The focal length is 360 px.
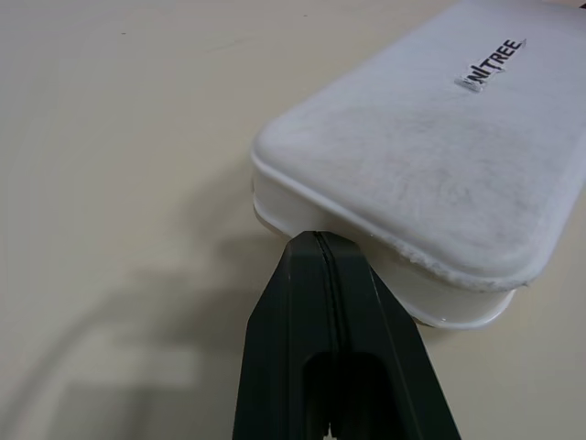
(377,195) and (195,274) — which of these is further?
(195,274)

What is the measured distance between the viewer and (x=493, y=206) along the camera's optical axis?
3.46 inches

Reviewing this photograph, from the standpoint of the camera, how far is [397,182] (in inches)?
3.57

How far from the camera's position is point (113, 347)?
4.92 inches

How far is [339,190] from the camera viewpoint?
0.090 meters

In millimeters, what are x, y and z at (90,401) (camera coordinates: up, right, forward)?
(-58, -65, 115)

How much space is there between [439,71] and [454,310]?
9.2 centimetres

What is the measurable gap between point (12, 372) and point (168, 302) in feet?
0.180

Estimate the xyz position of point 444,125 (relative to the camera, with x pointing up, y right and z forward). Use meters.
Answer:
(0.030, 0.047, 0.111)

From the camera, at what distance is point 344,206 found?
0.090 m

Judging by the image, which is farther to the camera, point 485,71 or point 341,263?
point 485,71

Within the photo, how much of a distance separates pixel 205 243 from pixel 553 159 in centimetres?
12.4

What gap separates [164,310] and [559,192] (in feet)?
0.428

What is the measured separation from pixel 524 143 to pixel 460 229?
0.049 m

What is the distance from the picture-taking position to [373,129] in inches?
4.24

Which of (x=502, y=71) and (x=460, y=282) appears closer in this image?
(x=460, y=282)

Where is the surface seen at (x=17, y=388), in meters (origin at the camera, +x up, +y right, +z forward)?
(-0.055, -0.091, 0.118)

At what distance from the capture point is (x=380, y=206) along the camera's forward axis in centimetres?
8.5

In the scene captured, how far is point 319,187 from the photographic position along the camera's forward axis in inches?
3.66

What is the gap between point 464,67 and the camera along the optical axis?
140 mm

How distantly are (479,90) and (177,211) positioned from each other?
0.427ft
